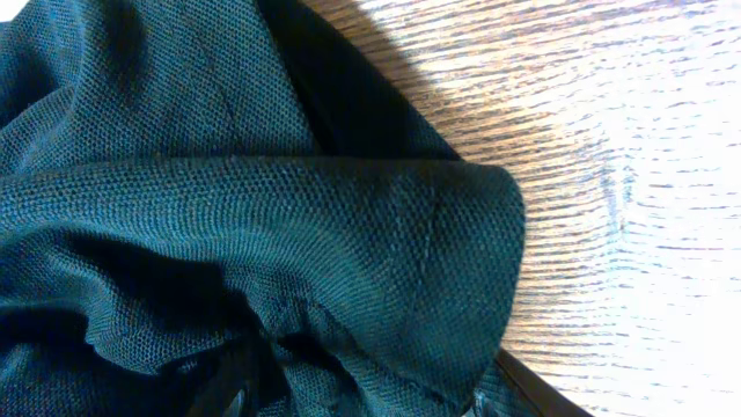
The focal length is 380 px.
Horizontal and vertical move so the jaws point at the dark fabric at x=291, y=209? Answer in cm. No need to be exact. Write numbers in words.

one centimetre to the left, four centimetres up

How far does the dark fabric at x=291, y=209 lie from the point of view of this shot? Answer in cm. No need to be exact. Write numbers in words.

six centimetres

